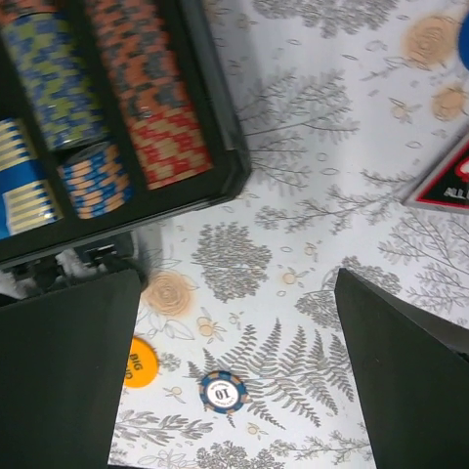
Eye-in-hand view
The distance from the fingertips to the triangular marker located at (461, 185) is 17.8 cm.
